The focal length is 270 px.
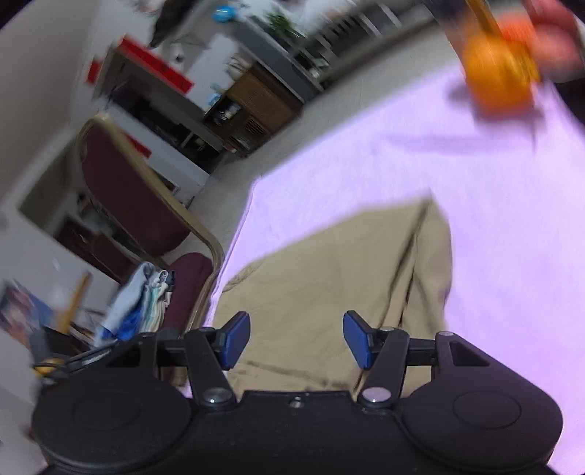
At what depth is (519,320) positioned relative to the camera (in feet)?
0.516

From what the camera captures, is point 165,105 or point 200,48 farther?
point 165,105

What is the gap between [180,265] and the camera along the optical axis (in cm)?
66.6

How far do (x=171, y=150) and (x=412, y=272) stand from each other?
375.7 centimetres

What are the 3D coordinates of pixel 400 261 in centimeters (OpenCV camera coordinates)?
(9.4, 0.9, 23.8)

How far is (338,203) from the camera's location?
0.410 meters

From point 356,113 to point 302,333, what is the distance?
1.476 meters

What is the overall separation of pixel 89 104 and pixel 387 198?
414.6cm

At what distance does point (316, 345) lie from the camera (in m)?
0.249

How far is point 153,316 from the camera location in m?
0.521

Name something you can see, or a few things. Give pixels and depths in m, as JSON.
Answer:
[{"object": "lilac cloth", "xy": [494, 205], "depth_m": 0.220}]

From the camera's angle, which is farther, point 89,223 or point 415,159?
point 89,223

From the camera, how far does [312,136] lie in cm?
163.7

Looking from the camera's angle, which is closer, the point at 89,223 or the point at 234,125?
the point at 234,125

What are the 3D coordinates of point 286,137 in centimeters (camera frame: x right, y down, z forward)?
(-9.1, -88.6, 199.6)

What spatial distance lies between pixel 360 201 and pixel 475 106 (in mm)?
236

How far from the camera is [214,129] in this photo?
2.326 metres

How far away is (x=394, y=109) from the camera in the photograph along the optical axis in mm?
439
